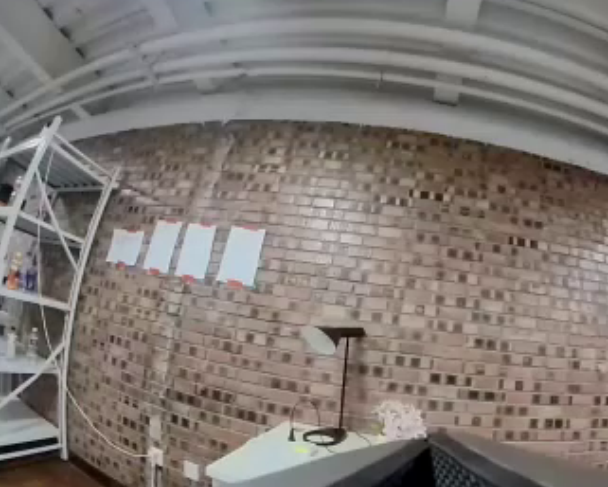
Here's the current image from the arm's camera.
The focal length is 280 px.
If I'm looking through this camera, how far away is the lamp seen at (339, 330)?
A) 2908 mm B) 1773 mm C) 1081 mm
C
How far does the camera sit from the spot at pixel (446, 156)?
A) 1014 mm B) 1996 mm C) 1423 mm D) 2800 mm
C
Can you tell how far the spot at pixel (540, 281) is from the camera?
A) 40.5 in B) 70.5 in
A
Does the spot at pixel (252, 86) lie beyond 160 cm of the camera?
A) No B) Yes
B
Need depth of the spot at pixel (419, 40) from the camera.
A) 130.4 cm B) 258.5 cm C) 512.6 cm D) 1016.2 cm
A
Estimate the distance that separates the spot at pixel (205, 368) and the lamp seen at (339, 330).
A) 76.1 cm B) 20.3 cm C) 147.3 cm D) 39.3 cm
A
